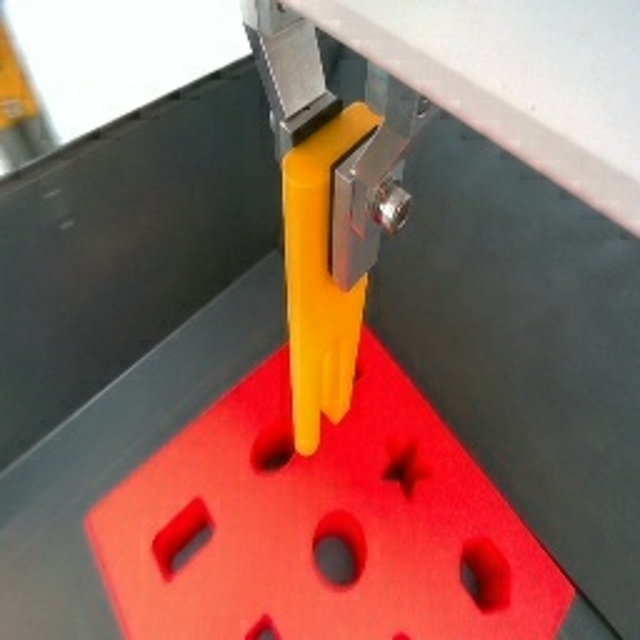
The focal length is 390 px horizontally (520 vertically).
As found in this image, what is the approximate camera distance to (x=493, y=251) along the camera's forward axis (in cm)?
32.1

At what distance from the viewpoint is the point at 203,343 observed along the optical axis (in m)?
0.376

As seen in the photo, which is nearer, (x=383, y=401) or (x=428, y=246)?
(x=383, y=401)

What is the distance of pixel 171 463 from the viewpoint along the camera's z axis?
10.75 inches

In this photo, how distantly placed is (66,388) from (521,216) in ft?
1.277

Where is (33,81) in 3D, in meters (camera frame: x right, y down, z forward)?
(-0.209, -0.135, 0.290)

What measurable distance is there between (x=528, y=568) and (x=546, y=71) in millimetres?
269

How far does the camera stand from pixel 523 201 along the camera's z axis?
309 mm

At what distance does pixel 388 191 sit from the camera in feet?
0.385

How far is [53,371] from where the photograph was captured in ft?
1.028

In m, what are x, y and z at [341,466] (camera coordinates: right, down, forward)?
(0.021, 0.079, 0.280)

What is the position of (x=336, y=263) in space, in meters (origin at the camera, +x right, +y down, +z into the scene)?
(0.009, -0.015, 0.144)

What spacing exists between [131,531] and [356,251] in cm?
21.2

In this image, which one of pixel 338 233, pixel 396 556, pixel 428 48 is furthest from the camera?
pixel 396 556

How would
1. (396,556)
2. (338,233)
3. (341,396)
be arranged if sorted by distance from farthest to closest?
(396,556) → (341,396) → (338,233)

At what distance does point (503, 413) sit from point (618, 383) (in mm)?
79

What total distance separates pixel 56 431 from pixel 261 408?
184mm

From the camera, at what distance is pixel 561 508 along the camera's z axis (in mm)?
298

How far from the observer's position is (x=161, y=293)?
1.173ft

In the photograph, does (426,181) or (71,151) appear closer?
(71,151)

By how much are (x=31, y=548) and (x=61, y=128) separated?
25.0 centimetres

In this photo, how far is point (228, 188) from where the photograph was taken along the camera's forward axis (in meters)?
0.367

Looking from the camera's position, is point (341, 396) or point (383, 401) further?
point (383, 401)
